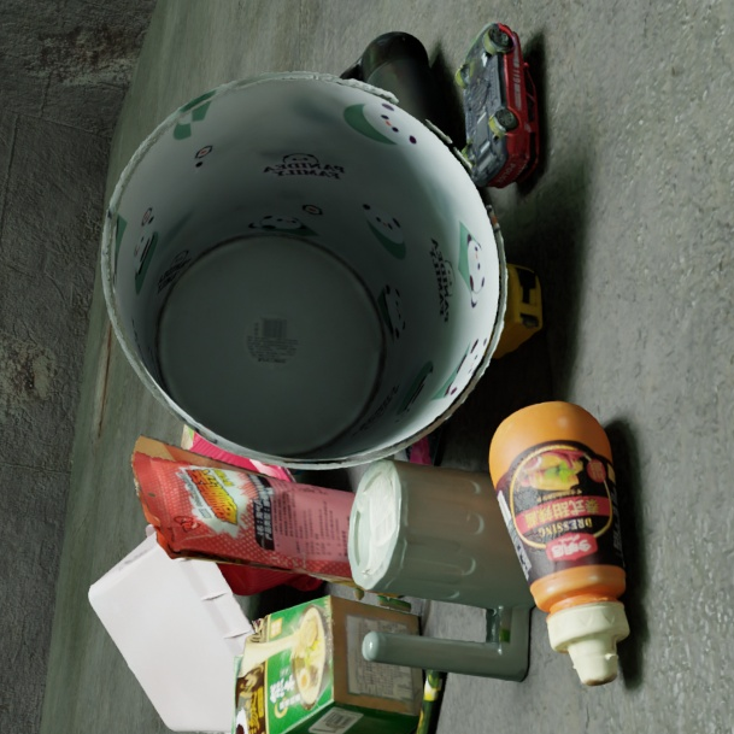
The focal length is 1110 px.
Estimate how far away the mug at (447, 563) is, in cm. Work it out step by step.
Edge pixels: (441, 467), (441, 672)
Physical size ≈ 12.2 cm
Size in the image = 672 − 467 = 205 px
Distance = focal length × physical size ÷ size in the image = 1110 × 12.2 ÷ 205 = 66.1 cm
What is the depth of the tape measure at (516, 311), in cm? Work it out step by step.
Edge pixels: (515, 264), (501, 358)
Physical size ≈ 6.2 cm
Size in the image = √((515 − 501)² + (358 − 264)²) = 95 px
Distance = focal length × physical size ÷ size in the image = 1110 × 6.2 ÷ 95 = 72.4 cm
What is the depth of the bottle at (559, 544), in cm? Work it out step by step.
Edge pixels: (526, 406), (616, 678)
Physical size ≈ 15.1 cm
Size in the image = √((616 − 526)² + (678 − 406)²) = 287 px
Distance = focal length × physical size ÷ size in the image = 1110 × 15.1 ÷ 287 = 58.4 cm
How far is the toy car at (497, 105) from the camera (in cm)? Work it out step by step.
Edge pixels: (489, 24), (506, 186)
Physical size ≈ 11.4 cm
Size in the image = √((506 − 489)² + (186 − 24)²) = 163 px
Distance = focal length × physical size ÷ size in the image = 1110 × 11.4 ÷ 163 = 77.6 cm
